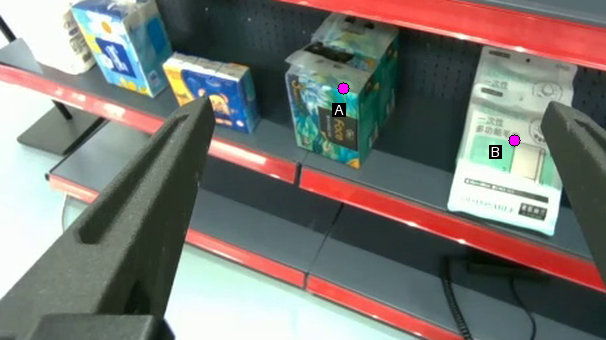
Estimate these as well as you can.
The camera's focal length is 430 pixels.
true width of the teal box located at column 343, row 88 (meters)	0.144
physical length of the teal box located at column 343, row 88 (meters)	0.204
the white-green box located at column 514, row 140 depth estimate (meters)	0.703
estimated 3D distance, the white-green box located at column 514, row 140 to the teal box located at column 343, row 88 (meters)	0.297
